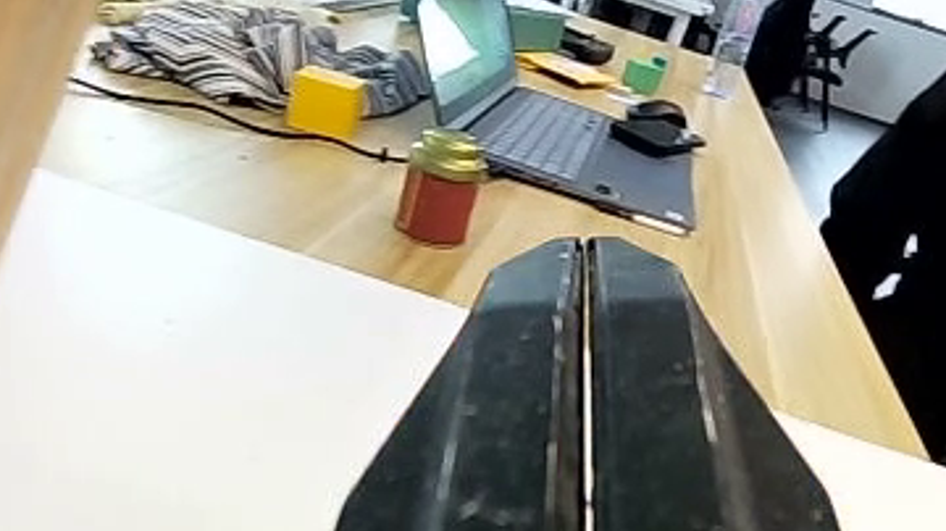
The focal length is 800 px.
Quick check: width of the jar at column 448, row 164? Round it. Reply in plain English.

Somewhere near 2 inches.

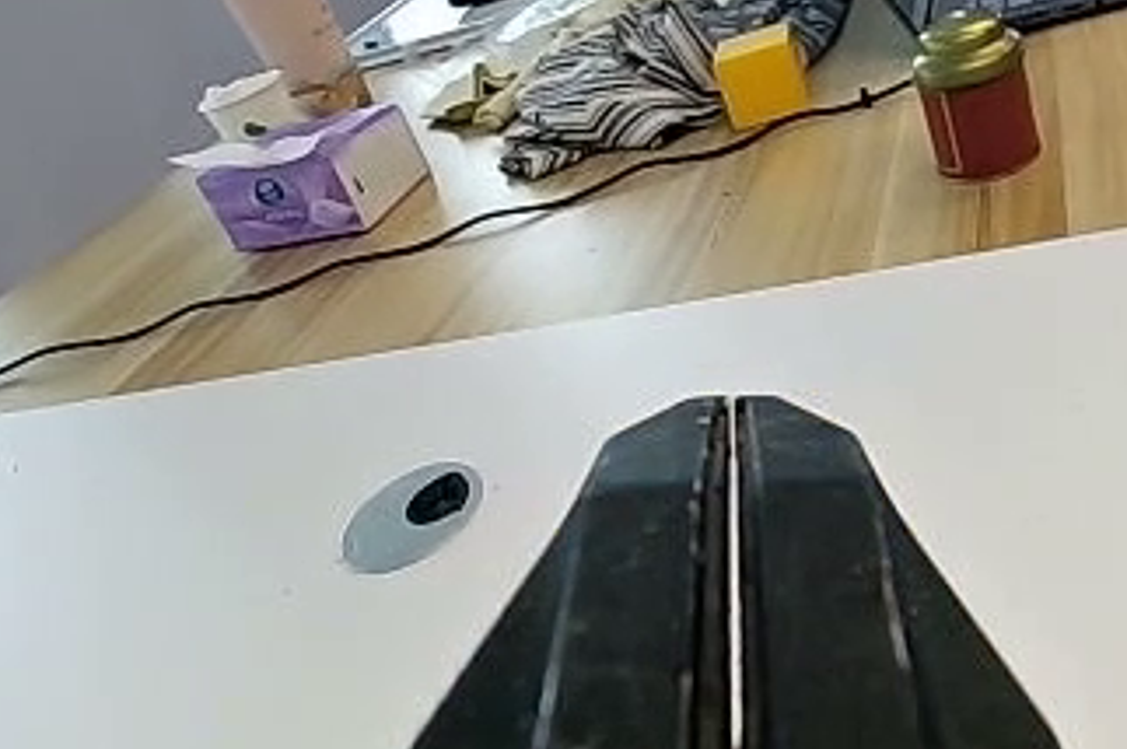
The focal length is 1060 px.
Quick check: width of the tissue box at column 309, row 183? Round it. Reply in plain English.

Somewhere near 3 inches.

